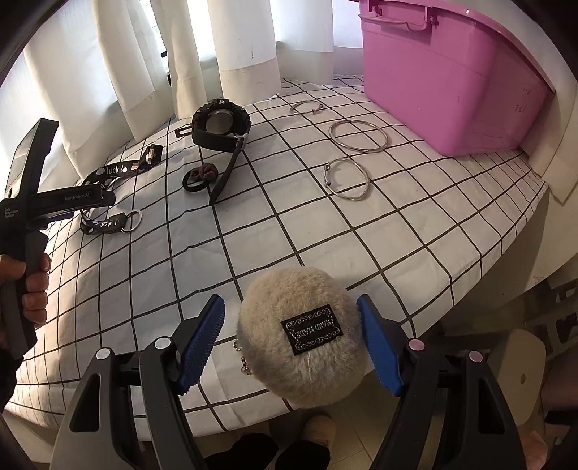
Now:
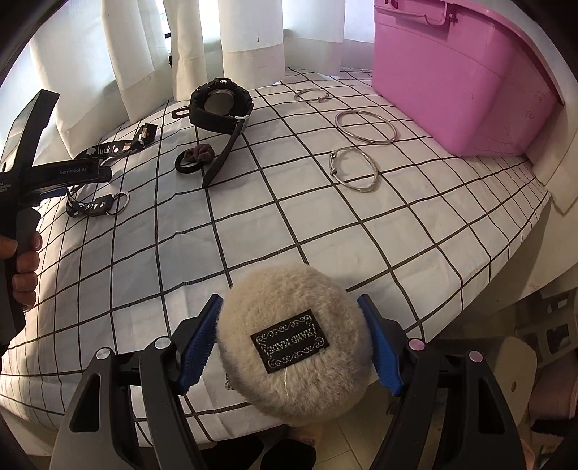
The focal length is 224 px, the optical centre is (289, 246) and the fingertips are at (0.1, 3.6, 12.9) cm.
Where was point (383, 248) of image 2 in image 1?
[374, 252]
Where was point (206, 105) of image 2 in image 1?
[207, 125]
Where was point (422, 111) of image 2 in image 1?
[413, 115]
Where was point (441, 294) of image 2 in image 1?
[431, 291]
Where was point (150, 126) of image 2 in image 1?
[156, 147]
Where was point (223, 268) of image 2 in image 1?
[231, 276]
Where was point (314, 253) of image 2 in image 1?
[312, 260]
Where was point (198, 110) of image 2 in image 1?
[199, 132]
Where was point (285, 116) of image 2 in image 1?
[282, 131]
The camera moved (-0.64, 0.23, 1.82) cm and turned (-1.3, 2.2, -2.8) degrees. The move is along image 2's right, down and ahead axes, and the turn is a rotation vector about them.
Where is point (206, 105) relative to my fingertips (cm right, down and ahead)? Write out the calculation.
In image 1: (207, 125)
Lens distortion: too large to triangulate
Depth by eye ≈ 18.9 cm
Right of the camera ≈ -8.8 cm
Down from the camera ≈ -14.9 cm
From the fingertips = (right, down, depth) − fingertips = (-8.8, -14.9, 18.9) − (0.1, 3.6, 12.9) = (-8.9, -18.5, 6.0) cm
Would the fingertips close on that exact spot? no
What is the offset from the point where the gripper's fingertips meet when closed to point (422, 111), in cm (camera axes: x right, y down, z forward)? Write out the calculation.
In image 1: (413, 115)
Lens distortion: too large to triangulate
Depth by eye ≈ 20.0 cm
Right of the camera ≈ 16.3 cm
Down from the camera ≈ -16.5 cm
From the fingertips = (right, down, depth) − fingertips = (16.3, -16.5, 20.0) − (0.1, 3.6, 12.9) = (16.2, -20.1, 7.1) cm
Would the fingertips close on that exact spot? no
